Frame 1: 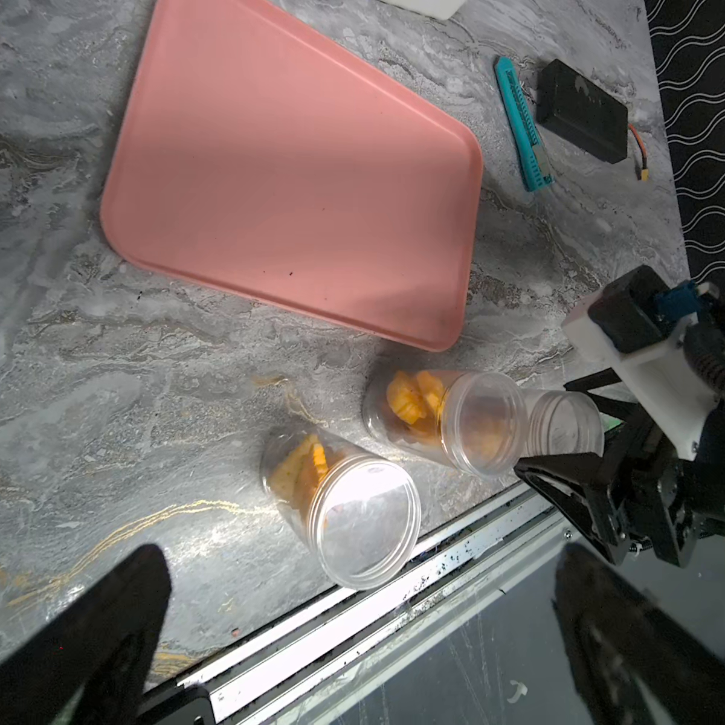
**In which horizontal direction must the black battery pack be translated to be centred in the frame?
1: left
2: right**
1: left

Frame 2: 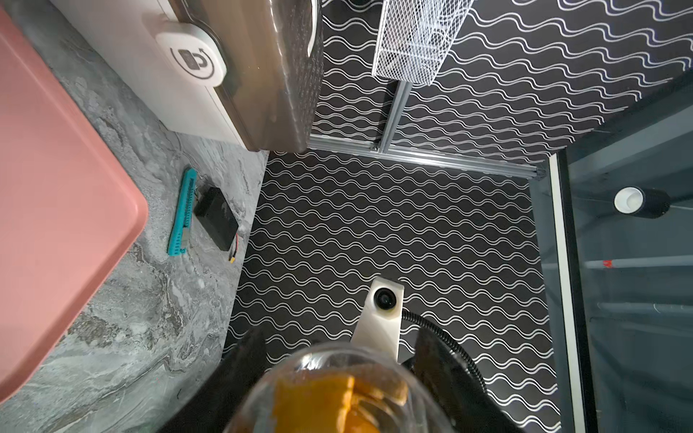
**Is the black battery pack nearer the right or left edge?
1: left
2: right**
1: left

